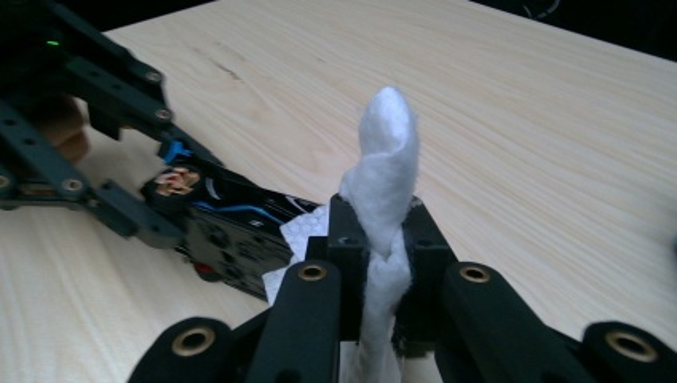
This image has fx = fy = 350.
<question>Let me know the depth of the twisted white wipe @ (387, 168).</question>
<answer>3.3 inches.</answer>
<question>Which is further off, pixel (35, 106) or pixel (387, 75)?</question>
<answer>Pixel (387, 75) is more distant.</answer>
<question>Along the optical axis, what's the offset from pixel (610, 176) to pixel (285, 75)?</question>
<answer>My estimate is 3.7 inches.</answer>
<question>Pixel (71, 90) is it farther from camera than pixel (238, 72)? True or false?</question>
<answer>false</answer>
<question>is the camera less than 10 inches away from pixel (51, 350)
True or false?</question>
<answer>true</answer>
